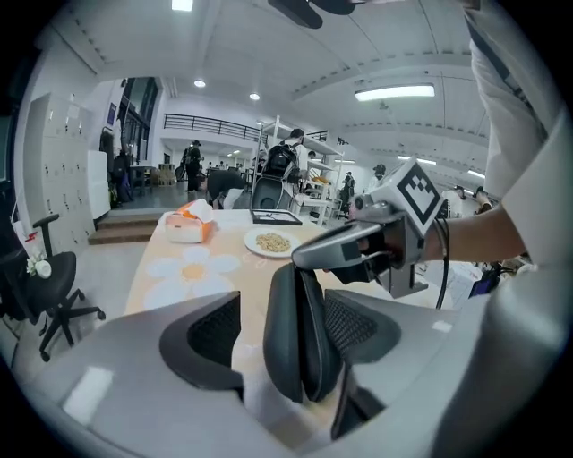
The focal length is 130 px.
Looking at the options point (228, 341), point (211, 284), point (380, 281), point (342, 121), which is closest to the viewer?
point (228, 341)

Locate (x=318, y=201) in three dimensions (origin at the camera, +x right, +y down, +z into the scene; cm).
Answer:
(50.3, -34.0, 185.1)

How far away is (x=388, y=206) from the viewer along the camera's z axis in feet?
0.42

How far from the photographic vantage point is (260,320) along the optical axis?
0.15 m

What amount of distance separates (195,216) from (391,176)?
14.54 inches

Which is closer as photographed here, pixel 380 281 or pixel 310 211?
pixel 380 281

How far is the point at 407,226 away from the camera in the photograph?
10.5cm

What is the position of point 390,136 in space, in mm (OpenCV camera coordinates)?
(2865, -2372, 2620)

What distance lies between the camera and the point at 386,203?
0.13 metres

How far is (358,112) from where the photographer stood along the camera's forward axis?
2.29 metres

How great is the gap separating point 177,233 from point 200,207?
0.328ft

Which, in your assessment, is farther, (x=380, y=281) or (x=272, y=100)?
(x=272, y=100)

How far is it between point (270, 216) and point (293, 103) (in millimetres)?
3303

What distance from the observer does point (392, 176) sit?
11.5 centimetres

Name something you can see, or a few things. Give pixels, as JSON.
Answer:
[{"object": "glasses case", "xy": [301, 332]}, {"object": "office chair", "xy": [44, 286]}]

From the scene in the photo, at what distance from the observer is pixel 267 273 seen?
249 millimetres

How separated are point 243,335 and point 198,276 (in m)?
0.13

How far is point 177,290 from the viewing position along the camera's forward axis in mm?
164
